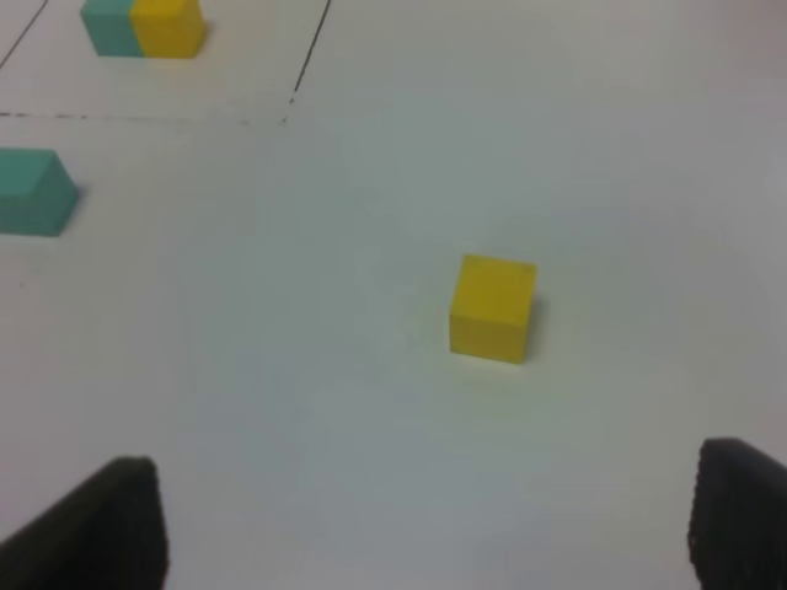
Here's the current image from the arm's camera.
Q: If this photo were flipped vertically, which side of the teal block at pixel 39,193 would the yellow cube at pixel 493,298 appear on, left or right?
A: right
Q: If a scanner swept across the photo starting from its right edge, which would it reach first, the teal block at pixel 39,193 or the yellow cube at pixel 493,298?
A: the yellow cube
